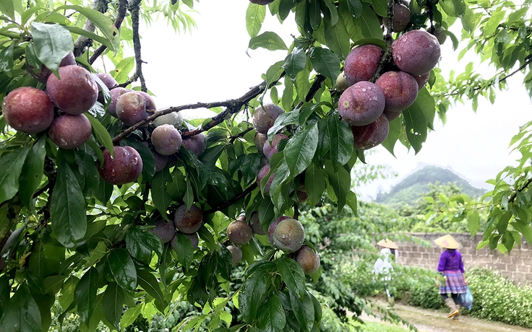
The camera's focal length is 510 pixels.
Please identify which of the plum at 72,89 and the plum tree branch at 214,120 is nearest the camera.
Depth-wise, of the plum at 72,89 and the plum tree branch at 214,120, the nearer is the plum.
Please identify which of the spot at pixel 123,110 and the cluster of plums at 387,86 is nearest the camera.
Of the spot at pixel 123,110 and the cluster of plums at 387,86, the camera is closer to the cluster of plums at 387,86.
Is it more than 0.64 m from the camera to the green leaf at 68,207?
no
is the camera less than 0.8 m away from the spot at pixel 368,106
yes
quick q: the spot at pixel 79,95 farther from cam than the spot at pixel 192,177?
no
What is the Euclidean distance between the cluster of plums at 387,86 and the plum at 72,89?
Going straight from the cluster of plums at 387,86 to the plum at 72,89 covers 0.288 m.
